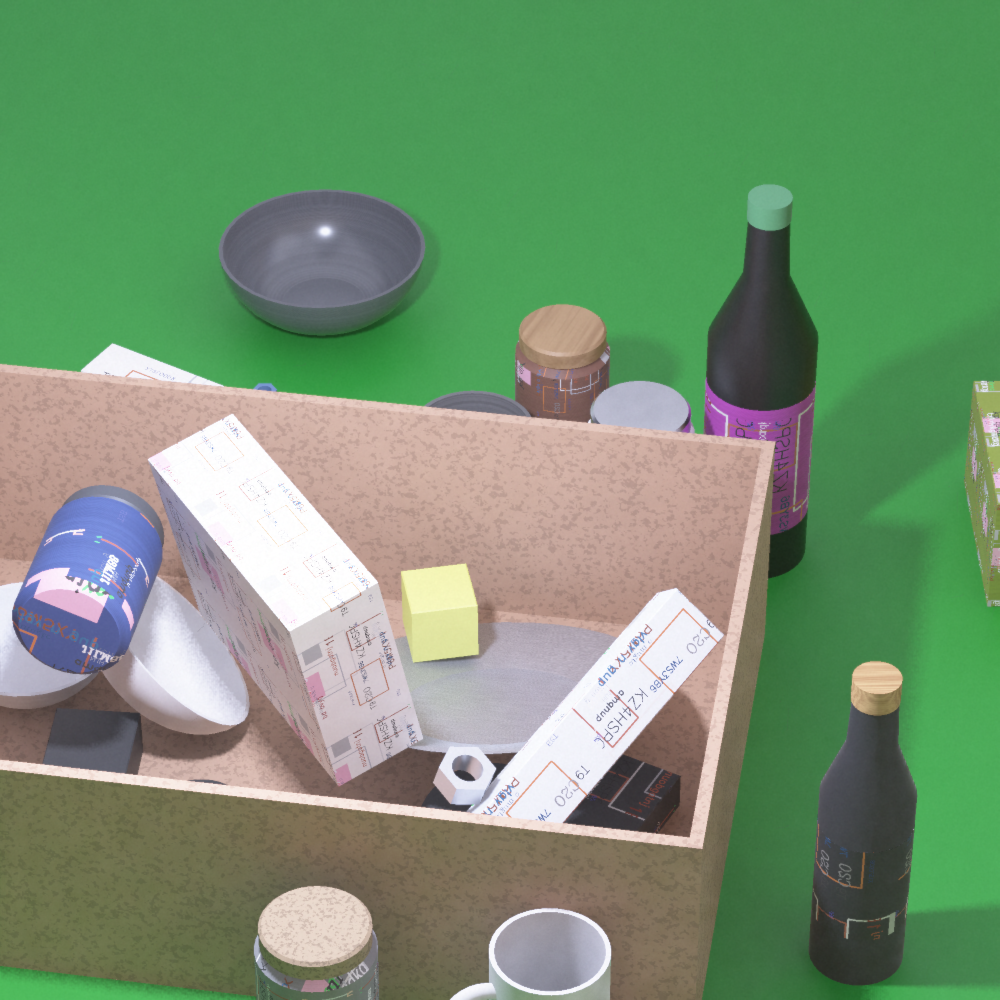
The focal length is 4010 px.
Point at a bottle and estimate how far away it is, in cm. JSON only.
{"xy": [768, 369], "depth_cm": 272.2}
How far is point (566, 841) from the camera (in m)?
2.390
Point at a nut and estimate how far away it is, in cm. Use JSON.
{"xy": [470, 765], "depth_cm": 251.6}
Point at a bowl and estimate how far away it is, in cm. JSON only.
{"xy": [322, 260], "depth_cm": 312.8}
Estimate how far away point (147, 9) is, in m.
3.436
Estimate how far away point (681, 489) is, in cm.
271.2
